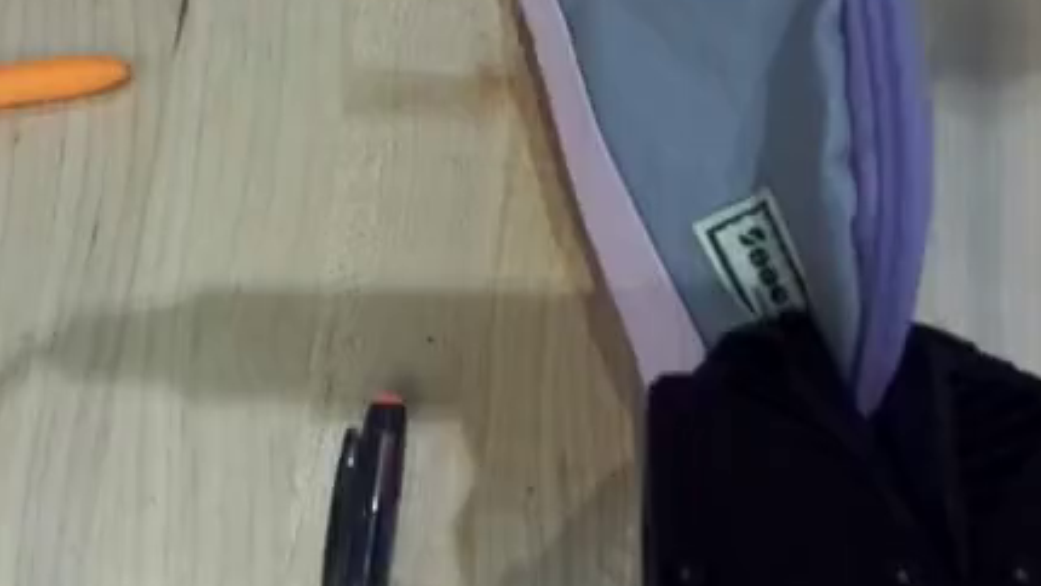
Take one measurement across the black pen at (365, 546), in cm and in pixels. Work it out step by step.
True span ≈ 1.6 cm
Edges: (327, 541), (392, 550)
Span in pixels = √((392 − 327)² + (550 − 541)²) = 66 px
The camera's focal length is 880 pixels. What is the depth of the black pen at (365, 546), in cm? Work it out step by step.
Depth = focal length × true span ÷ span in pixels = 880 × 1.6 ÷ 66 = 21.3 cm
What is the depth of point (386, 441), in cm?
22.7
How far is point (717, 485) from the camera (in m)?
0.137
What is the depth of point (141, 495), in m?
0.219
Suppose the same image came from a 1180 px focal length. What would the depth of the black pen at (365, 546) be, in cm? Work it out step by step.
Depth = focal length × true span ÷ span in pixels = 1180 × 1.6 ÷ 66 = 28.6 cm
